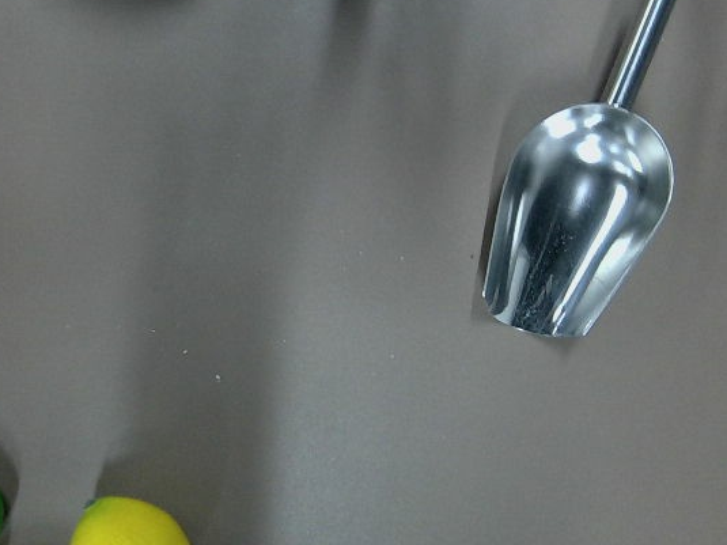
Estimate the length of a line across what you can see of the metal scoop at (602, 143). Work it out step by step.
Actual size ≈ 8.0 cm
Endpoints: (556, 114), (672, 188)
Apparent size = √((672 − 556)² + (188 − 114)²) = 138 px
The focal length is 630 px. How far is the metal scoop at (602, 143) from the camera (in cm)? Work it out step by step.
Depth = focal length × actual size / apparent size = 630 × 8.0 / 138 = 36.5 cm
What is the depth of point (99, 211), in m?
0.405
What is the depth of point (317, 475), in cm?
40.4
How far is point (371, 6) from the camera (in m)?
0.411
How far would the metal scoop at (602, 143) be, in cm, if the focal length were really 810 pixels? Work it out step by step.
Depth = focal length × actual size / apparent size = 810 × 8.0 / 138 = 47.0 cm
